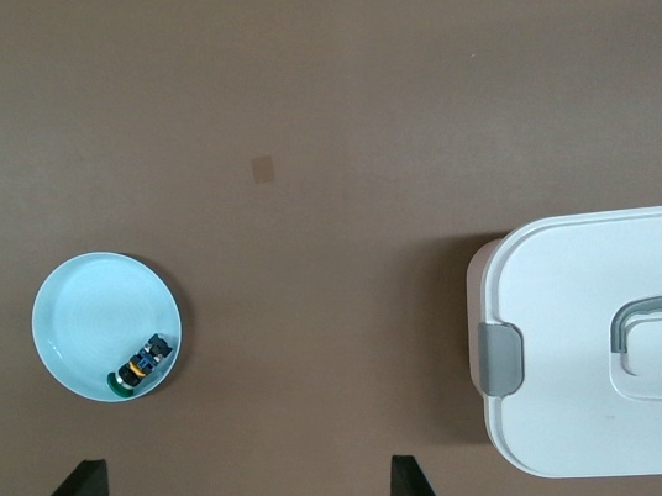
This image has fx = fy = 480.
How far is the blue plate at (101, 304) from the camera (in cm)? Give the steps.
Actual size ≈ 18.2 cm
Opposite edges: (106, 253), (106, 401)
Size in pixels = 401 − 253 = 148 px
Depth = focal length × actual size ÷ size in pixels = 480 × 18.2 ÷ 148 = 59.0 cm
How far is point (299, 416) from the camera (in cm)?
59.4
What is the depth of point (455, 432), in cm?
58.5
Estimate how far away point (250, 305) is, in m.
0.580
